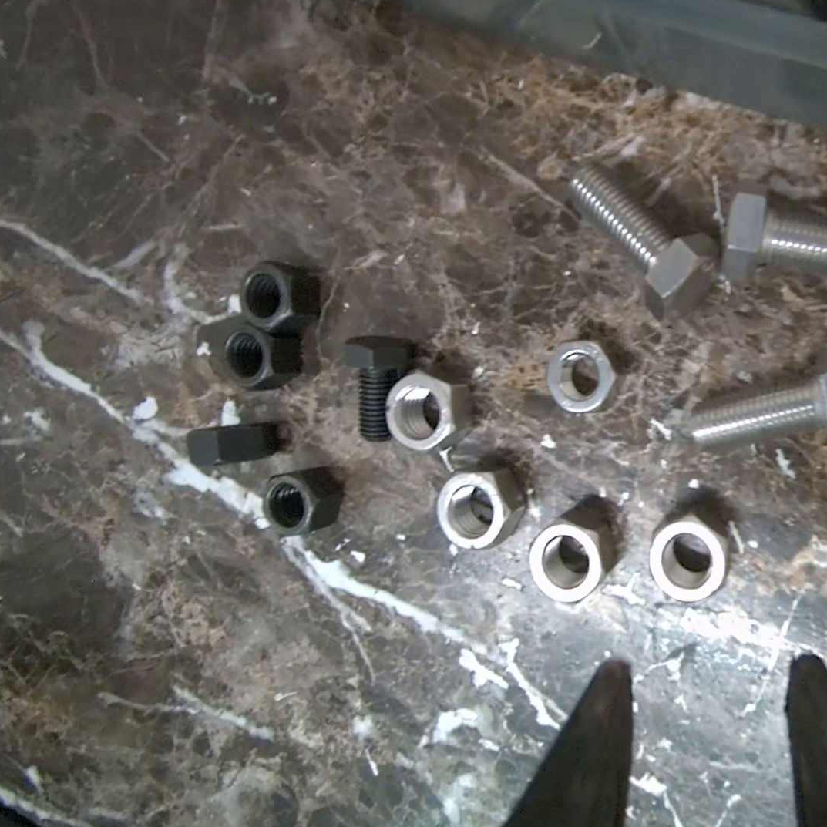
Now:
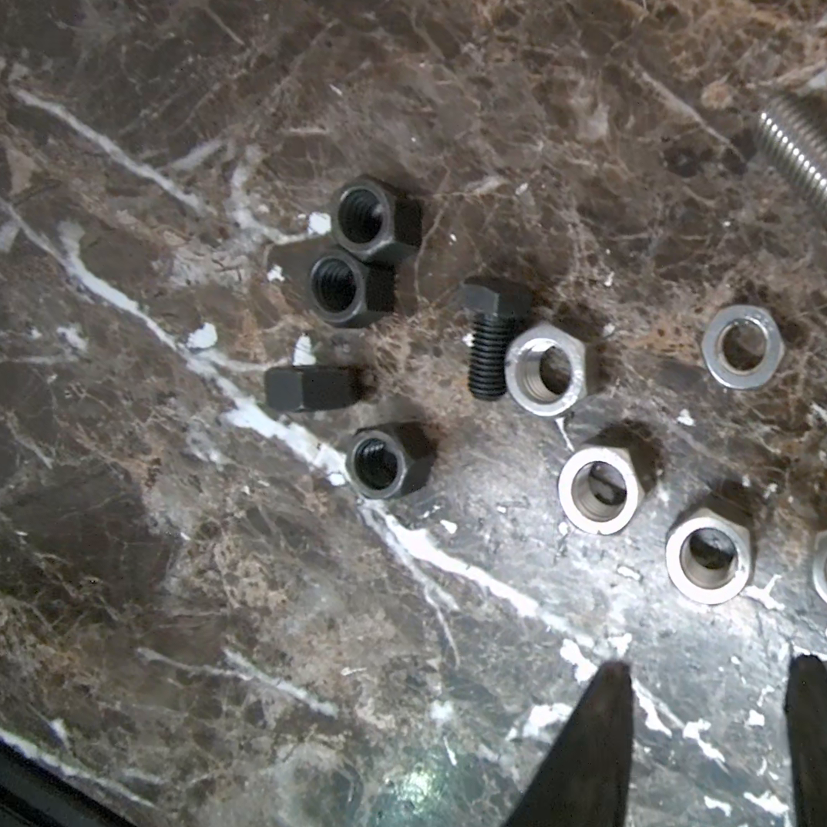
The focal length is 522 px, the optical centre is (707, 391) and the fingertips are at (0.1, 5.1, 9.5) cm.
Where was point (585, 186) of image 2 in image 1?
[450, 252]
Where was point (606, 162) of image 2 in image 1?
[465, 231]
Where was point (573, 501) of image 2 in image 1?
[449, 522]
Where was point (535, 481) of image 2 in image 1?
[427, 509]
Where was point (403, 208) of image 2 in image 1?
[299, 285]
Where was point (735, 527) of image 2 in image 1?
[589, 533]
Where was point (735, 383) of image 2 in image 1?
[577, 408]
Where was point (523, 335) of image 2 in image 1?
[399, 383]
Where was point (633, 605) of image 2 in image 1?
[517, 612]
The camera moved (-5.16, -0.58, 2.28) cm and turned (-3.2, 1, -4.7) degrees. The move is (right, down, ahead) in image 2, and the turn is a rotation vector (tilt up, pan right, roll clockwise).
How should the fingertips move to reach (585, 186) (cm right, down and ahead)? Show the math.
Match in image 1: (450, 252)
Lens distortion: small
Without the rotation = (450, 252) rotated by (3.2, -1, 4.7) degrees = (448, 197)
Disparity in x = 448 - 585 = -137 px
Pixels from centre = 448 - 707 = -259 px
Depth = (focal length · move right - pixels from centre · move ahead) / disparity = (522 · (-5.16) - (-259) · 2.28) / (-137) = (-2693.52 - (-590.52)) / (-137) = -2103 / (-137) = 15.4 cm
Right of the camera ≈ -3.6 cm
Down from the camera ≈ -5.6 cm
From the fingertips = (right, down, depth) - fingertips = (-3.6, -5.6, 15.4) - (0.1, 5.1, 9.5) = (-3.7, -10.7, 5.9) cm
Would the fingertips close on that exact spot? no
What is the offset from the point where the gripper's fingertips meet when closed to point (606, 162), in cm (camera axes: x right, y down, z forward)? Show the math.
Match in image 1: (465, 231)
Lens distortion: small
Without the rotation = (465, 231) rotated by (3.2, -1, 4.7) degrees = (464, 177)
Disparity in x = 464 - 606 = -142 px
Pixels from centre = 464 - 707 = -243 px
Depth = (focal length · move right - pixels from centre · move ahead) / disparity = (522 · (-5.16) - (-243) · 2.28) / (-142) = (-2693.52 - (-554.04)) / (-142) = -2139.48 / (-142) = 15.1 cm
Right of the camera ≈ -3.0 cm
Down from the camera ≈ -6.2 cm
From the fingertips = (right, down, depth) - fingertips = (-3.0, -6.2, 15.1) - (0.1, 5.1, 9.5) = (-3.1, -11.3, 5.6) cm
Would the fingertips close on that exact spot? no
